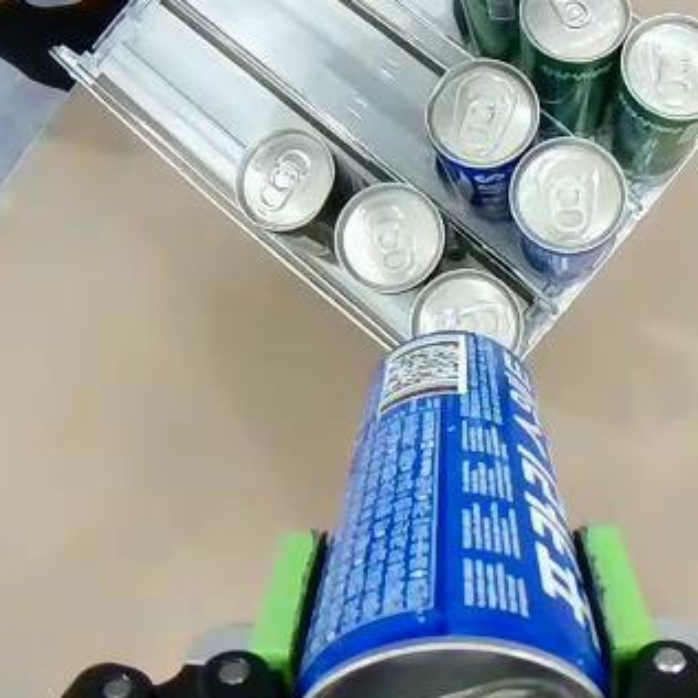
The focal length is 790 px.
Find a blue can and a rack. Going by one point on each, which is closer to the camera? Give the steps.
Blue can: pixel (483, 106), depth ≈ 34.5 cm
Rack: pixel (302, 12), depth ≈ 50.1 cm
Compare the depths: 34.5 < 50.1
Closer: blue can
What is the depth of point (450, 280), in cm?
35.8
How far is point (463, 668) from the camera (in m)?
0.098
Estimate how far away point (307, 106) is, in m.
0.497
